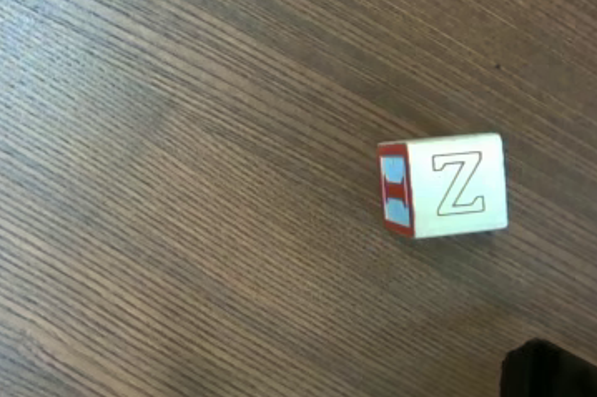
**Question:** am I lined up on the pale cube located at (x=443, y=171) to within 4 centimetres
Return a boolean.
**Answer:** false

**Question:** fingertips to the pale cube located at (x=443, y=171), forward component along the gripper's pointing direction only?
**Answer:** 7.7 centimetres forward.

